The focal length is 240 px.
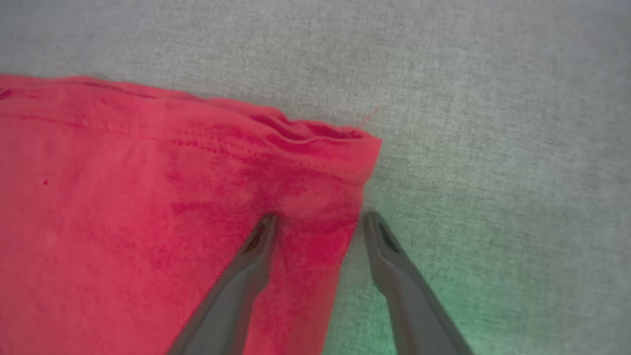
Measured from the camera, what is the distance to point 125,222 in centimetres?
11.1

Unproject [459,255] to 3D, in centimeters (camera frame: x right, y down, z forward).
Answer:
(6.2, 3.3, 10.3)

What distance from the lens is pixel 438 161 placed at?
10.7 cm

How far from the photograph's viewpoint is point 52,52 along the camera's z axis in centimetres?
13.3

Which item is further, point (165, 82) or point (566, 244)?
point (165, 82)

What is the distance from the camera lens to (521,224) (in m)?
0.101

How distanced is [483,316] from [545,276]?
1.24 inches

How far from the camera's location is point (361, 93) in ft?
0.372

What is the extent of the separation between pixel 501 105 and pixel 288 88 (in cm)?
9.8

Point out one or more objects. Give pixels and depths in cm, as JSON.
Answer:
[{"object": "garment", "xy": [123, 221], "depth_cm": 11.0}]

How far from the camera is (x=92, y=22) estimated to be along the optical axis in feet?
0.433

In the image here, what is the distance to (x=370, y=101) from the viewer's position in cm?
11.3

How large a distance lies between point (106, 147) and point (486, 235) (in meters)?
0.177

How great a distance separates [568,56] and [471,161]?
0.232ft

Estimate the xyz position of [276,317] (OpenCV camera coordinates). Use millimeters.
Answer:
(-18, 63, 108)

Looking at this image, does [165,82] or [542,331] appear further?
[165,82]

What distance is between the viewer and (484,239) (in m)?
0.102
